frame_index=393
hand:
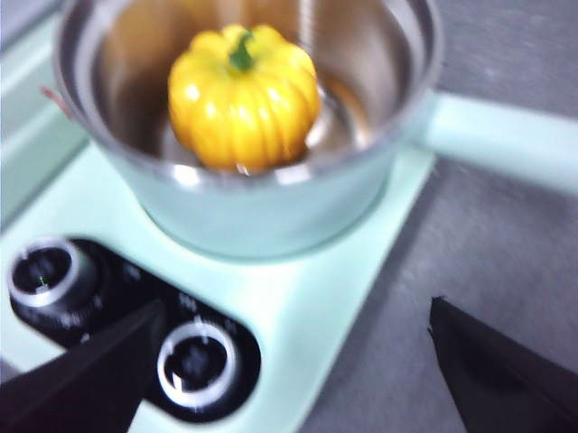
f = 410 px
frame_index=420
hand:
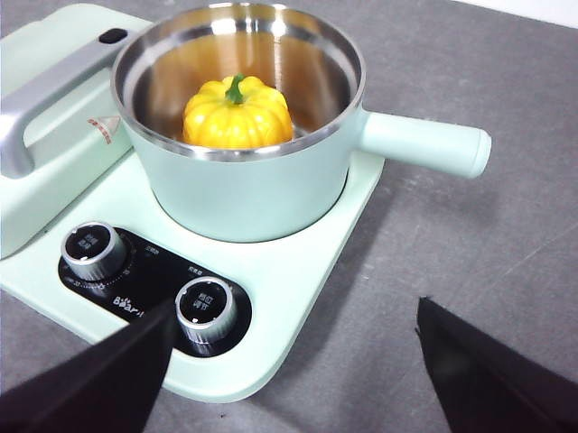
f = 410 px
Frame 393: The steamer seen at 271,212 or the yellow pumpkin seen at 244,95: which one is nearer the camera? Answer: the steamer
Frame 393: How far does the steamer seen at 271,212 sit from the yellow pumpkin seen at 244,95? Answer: around 7.3 cm
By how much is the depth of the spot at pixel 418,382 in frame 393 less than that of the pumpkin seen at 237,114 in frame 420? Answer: 4.5 cm
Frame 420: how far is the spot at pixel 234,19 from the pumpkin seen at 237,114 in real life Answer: around 7.6 cm
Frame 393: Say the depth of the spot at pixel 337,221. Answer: around 19.2 cm
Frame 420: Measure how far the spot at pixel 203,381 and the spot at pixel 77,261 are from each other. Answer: around 10.5 cm
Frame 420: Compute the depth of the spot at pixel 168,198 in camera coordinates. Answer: around 26.9 cm
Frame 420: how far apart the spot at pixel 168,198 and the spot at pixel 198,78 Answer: around 10.2 cm
